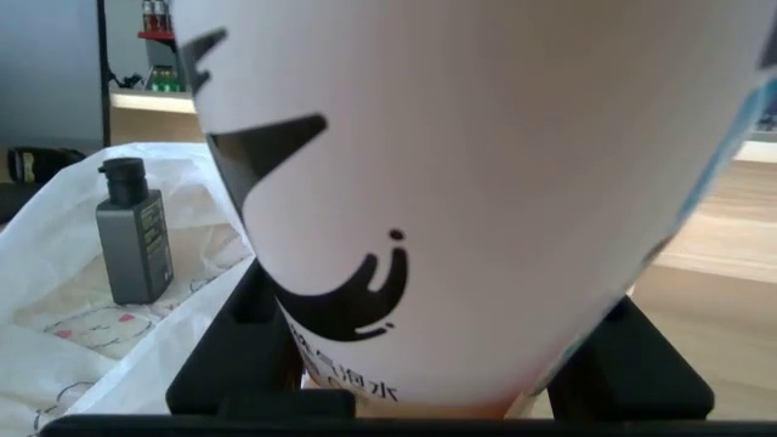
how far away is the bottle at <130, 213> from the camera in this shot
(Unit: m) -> 0.359
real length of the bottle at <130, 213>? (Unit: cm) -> 13.9
